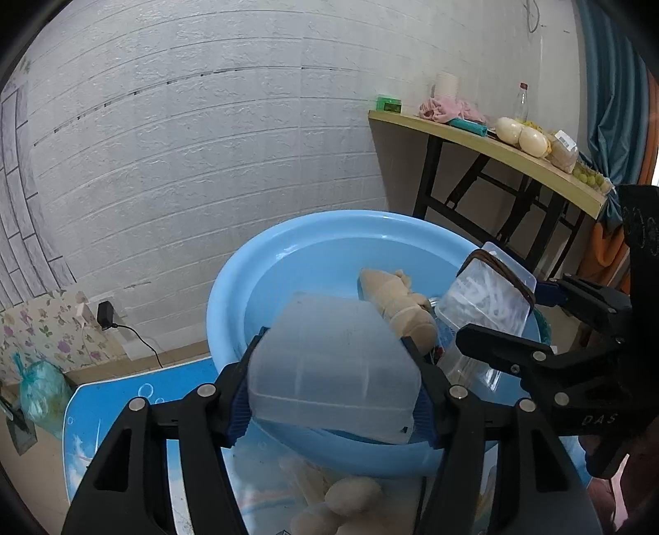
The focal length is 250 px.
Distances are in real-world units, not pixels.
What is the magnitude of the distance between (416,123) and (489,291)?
475 mm

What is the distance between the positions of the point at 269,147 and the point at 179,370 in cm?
50.7

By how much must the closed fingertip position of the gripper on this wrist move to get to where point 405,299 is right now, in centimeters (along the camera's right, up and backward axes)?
(7.1, 1.2, -10.4)

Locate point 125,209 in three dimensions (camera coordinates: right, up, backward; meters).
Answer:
(-0.478, 0.153, -0.428)

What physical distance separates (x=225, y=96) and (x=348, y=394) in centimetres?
57.8

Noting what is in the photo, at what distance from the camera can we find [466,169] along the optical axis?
64.6 centimetres

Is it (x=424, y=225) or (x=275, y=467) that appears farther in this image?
(x=424, y=225)

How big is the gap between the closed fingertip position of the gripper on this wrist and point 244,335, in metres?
0.07

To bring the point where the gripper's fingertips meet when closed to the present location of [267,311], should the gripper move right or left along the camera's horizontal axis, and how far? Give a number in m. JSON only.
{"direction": "left", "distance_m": 0.056}

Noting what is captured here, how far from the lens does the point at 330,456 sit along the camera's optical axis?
0.09 metres

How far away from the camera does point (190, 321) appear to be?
0.71 m

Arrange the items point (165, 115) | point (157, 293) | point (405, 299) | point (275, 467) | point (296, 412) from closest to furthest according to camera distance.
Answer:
point (296, 412) < point (275, 467) < point (405, 299) < point (165, 115) < point (157, 293)

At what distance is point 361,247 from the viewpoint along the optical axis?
277 millimetres

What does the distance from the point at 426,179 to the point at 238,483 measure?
2.508ft

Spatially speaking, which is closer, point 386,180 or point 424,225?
point 424,225

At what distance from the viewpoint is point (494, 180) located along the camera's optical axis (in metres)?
0.55

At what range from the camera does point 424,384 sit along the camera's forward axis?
0.08m

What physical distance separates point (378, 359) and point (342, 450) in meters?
0.04

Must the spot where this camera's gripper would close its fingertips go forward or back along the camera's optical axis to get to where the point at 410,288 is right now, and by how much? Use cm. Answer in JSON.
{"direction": "forward", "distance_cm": 12.1}

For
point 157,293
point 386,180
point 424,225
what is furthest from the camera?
point 386,180

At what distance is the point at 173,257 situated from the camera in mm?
564

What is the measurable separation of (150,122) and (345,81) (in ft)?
1.52

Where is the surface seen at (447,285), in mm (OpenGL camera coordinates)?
(125, -11, -252)

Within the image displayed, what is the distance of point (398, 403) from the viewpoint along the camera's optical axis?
8.2cm

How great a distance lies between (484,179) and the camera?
0.58m

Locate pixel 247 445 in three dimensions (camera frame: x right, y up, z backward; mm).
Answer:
(-68, -138, -162)

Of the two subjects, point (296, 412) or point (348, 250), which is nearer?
point (296, 412)
